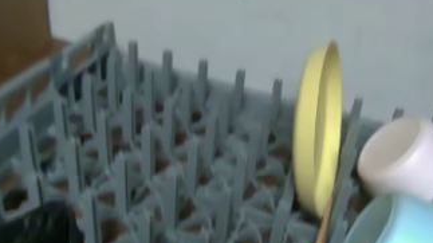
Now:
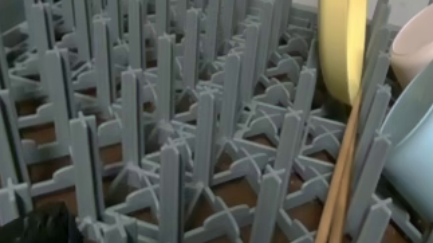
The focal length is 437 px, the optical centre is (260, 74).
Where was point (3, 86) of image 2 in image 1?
hidden
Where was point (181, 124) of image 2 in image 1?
[183, 233]
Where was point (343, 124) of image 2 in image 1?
[316, 232]
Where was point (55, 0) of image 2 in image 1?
[77, 101]
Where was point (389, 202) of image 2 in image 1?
out of view
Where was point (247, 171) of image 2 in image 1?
out of view
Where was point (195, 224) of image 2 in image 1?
out of view
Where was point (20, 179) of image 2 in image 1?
out of view
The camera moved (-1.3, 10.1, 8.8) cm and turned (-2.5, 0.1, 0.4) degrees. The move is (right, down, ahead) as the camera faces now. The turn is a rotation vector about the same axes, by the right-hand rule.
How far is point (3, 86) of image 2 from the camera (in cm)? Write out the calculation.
Same point in image 1: hidden, so can't triangulate
Depth by eye ~ 31.4 cm
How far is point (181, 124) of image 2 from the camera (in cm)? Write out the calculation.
Same point in image 1: (183, 233)
Lens distortion: small
With the camera's turn undone = (183, 233) rotated by (2.5, -0.1, -0.4) degrees = (184, 212)
Disparity in y = 212 - 124 = 88 px
Pixels from centre = 212 - 74 = 138 px
Depth = (focal length * move down - pixels from centre * move ahead) / disparity = (437 * 10.1 - 138 * 8.8) / 88 = (4413.7 - 1214.4) / 88 = 3199.3 / 88 = 36.4 cm
